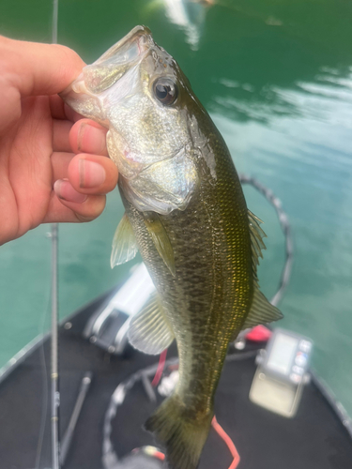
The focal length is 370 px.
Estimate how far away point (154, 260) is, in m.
0.386
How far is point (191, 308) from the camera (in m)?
0.394
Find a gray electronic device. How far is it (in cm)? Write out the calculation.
Pixel: (282, 372)
Edge pixels: (271, 411), (293, 332)
Size in the image = √((293 − 271)² + (411 − 332)²) = 82 px
True size ≈ 13.0 cm
Depth = focal length × true size ÷ size in the image = 370 × 13.0 ÷ 82 = 58.7 cm
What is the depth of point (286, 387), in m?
0.585
